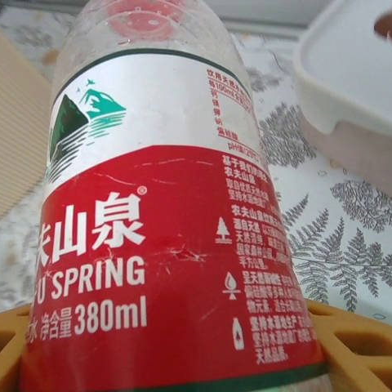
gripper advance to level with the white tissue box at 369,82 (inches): 4.8
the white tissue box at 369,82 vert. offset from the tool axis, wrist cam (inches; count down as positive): -1.9
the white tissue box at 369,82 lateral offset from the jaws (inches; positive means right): 4.3
